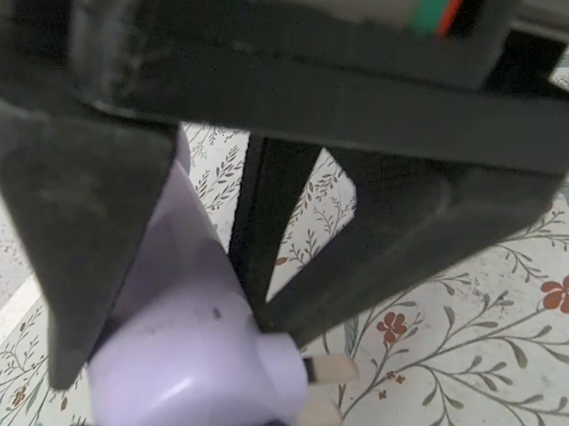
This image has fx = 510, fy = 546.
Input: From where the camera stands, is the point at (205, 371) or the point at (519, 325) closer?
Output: the point at (205, 371)
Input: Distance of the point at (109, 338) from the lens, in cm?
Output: approximately 9.0 cm
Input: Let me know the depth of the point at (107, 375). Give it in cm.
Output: approximately 8.8 cm
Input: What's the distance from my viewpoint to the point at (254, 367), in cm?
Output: approximately 9.2 cm
